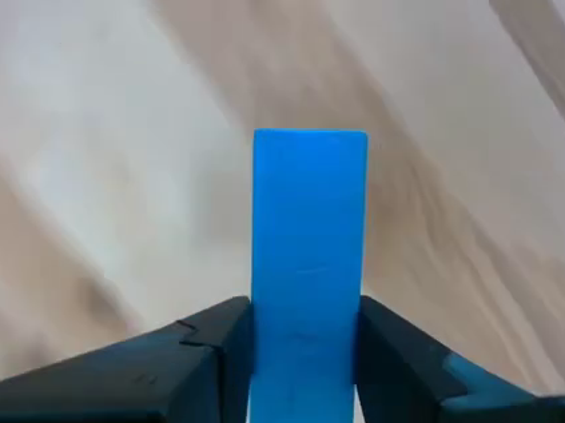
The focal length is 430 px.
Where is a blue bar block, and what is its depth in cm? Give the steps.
Location: (310, 267)
Opposite edges: (252, 292), (360, 294)
Size in the image = √((360 − 252)² + (294 − 292)²) = 108 px
Physical size ≈ 2.4 cm
Distance = focal length × physical size ÷ size in the image = 430 × 2.4 ÷ 108 = 9.6 cm
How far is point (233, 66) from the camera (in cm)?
15.2
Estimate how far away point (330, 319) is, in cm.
9.5
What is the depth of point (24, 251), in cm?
17.9
